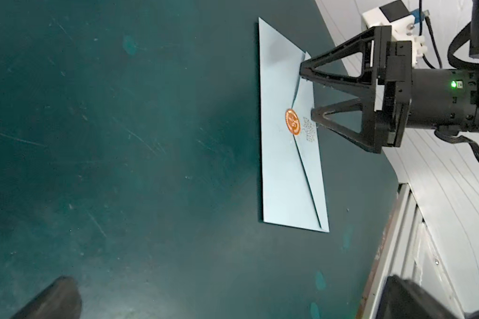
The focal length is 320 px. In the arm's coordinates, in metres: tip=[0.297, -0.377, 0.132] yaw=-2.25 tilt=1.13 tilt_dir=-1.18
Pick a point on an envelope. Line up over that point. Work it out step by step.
Envelope: pixel (292, 167)
Where the gripper would land: (80, 290)
Error right in the picture ≈ 0.201 m
Error up in the picture ≈ 0.107 m
Picture right, in the arm's axes = (cos(yaw), sin(yaw)) = (cos(-2.25), sin(-2.25)) = (-0.628, -0.778)
Picture up, in the arm's axes = (-sin(yaw), cos(yaw)) = (0.778, -0.628)
Move = error right × picture right + error up × picture up = 0.201 × (-0.628, -0.778) + 0.107 × (0.778, -0.628) = (-0.043, -0.224) m
Target = tip + move = (0.297, -0.377) + (-0.043, -0.224) = (0.254, -0.601) m
Length of the move = √((-0.043)² + (-0.224)²) = 0.228 m
Lined up to begin with (within 0.02 m)? 0.228 ≥ 0.02, so no
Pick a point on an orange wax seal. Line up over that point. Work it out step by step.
Orange wax seal: pixel (292, 121)
Where the gripper would land: (80, 290)
Error right in the picture ≈ 0.208 m
Error up in the picture ≈ 0.160 m
Picture right, in the arm's axes = (cos(yaw), sin(yaw)) = (cos(-2.25), sin(-2.25)) = (-0.628, -0.778)
Picture up, in the arm's axes = (-sin(yaw), cos(yaw)) = (0.778, -0.628)
Move = error right × picture right + error up × picture up = 0.208 × (-0.628, -0.778) + 0.160 × (0.778, -0.628) = (-0.006, -0.262) m
Target = tip + move = (0.297, -0.377) + (-0.006, -0.262) = (0.291, -0.639) m
Length of the move = √((-0.006)² + (-0.262)²) = 0.262 m
Lined up to begin with (within 0.02 m)? 0.262 ≥ 0.02, so no
